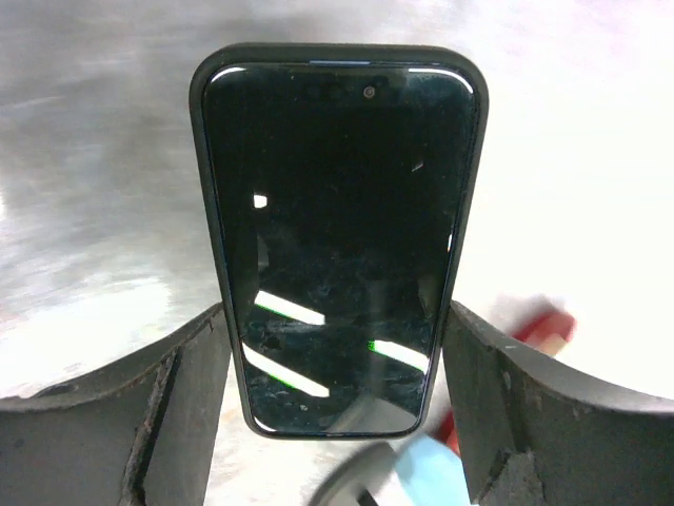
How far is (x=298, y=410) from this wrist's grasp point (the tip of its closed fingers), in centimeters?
4.6

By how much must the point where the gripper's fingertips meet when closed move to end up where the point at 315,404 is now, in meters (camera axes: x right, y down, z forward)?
(-0.009, 0.039, 0.009)

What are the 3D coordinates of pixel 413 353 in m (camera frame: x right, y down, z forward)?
(0.025, 0.035, 0.146)

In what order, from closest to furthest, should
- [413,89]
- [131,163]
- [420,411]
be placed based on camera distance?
[413,89], [131,163], [420,411]

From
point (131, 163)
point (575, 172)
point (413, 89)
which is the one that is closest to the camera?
point (413, 89)

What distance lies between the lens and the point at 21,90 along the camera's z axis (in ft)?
0.372

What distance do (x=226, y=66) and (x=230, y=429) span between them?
23.3 cm

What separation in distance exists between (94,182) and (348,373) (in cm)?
10.9

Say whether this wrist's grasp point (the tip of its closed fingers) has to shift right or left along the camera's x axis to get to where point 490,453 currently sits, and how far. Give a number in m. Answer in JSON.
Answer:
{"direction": "right", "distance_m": 0.036}

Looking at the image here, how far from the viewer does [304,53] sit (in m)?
0.098

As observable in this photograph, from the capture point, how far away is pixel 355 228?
0.394 feet

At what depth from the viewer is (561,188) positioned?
0.363 m

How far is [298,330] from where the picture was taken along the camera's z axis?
0.139 meters

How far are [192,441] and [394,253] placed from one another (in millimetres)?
75

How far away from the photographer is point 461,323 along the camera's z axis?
11.8 centimetres

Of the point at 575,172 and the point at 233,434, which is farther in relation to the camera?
the point at 575,172

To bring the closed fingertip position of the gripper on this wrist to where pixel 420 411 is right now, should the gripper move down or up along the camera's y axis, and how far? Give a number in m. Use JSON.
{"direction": "down", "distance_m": 0.043}

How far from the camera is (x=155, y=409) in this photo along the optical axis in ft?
0.272

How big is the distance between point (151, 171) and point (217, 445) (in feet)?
0.635

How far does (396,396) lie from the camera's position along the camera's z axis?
0.157 m

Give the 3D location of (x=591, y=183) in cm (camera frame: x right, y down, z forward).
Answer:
(24.1, -6.8, 39.8)

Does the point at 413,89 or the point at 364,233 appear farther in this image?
the point at 364,233

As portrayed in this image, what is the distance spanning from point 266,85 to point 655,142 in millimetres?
502

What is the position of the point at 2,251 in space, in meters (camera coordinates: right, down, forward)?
(-0.110, -0.001, 0.132)

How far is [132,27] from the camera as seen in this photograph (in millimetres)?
120

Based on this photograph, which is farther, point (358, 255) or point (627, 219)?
point (627, 219)

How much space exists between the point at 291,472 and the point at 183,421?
294mm
